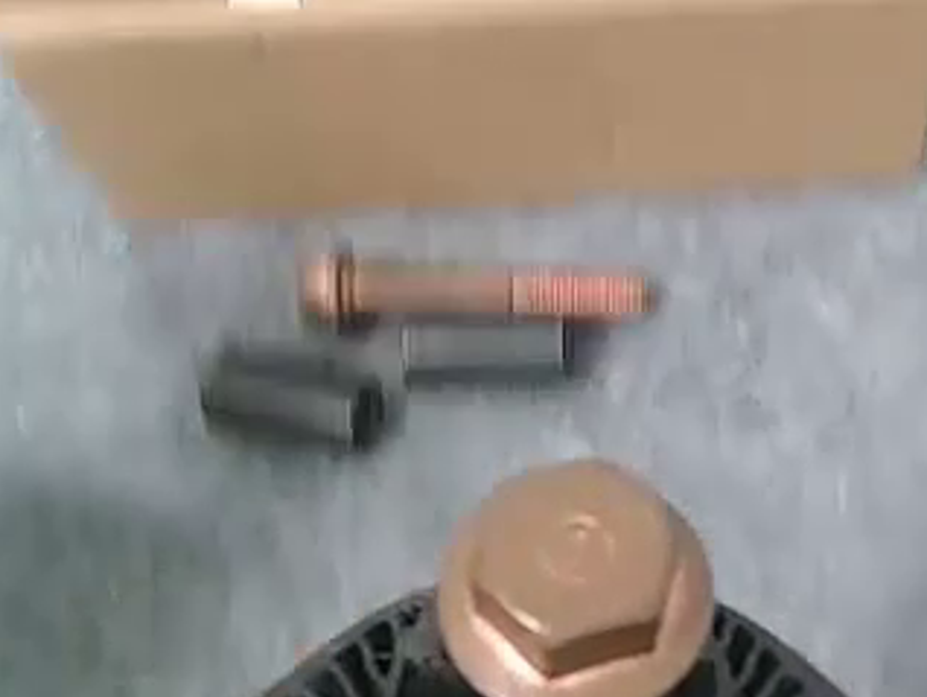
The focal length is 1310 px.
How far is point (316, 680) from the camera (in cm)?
11.1
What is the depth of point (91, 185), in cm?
31.5
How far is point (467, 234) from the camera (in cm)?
30.4
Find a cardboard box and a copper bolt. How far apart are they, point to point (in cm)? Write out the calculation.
Cardboard box: pixel (456, 68), depth ~ 25.9 cm
Copper bolt: pixel (345, 287), depth ~ 28.2 cm
Offset in the image plane ~ 4.9 cm
Depth offset = 28.2 - 25.9 = 2.3 cm
Distance = sqrt(offset in the image plane**2 + depth offset**2) = sqrt(4.9**2 + 2.3**2) = 5.4 cm
